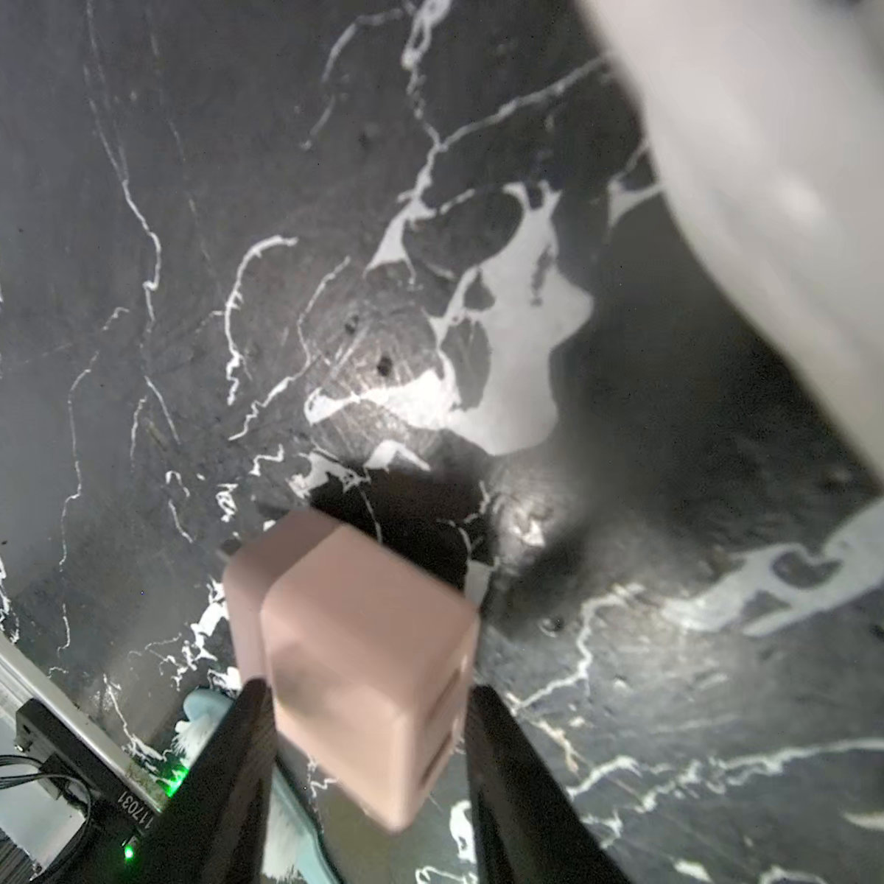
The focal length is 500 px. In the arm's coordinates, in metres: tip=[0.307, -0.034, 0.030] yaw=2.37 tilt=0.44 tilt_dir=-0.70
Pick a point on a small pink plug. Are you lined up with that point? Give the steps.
Small pink plug: at (354, 658)
Where the gripper would land: (417, 620)
Error right in the image: about -0.002 m
Error up in the image: about 0.021 m, ignoring height (the point only appears below the landing spot because of the viewpoint)
Image right, in the arm's axes = (cos(yaw), sin(yaw)) = (cos(2.37), sin(2.37)) = (-0.717, 0.697)
Image up, in the arm's axes = (-sin(yaw), cos(yaw)) = (-0.697, -0.717)
Move = error right * image right + error up * image up = -0.002 * (-0.717, 0.697) + 0.021 * (-0.697, -0.717) = (-0.013, -0.016) m
New position = tip + move = (0.307, -0.034) + (-0.013, -0.016) = (0.294, -0.050) m
Length of the move = sqrt((-0.013)^2 + (-0.016)^2) = 0.021 m
Lined up (within 0.02 m)? 0.021 >= 0.02, so no
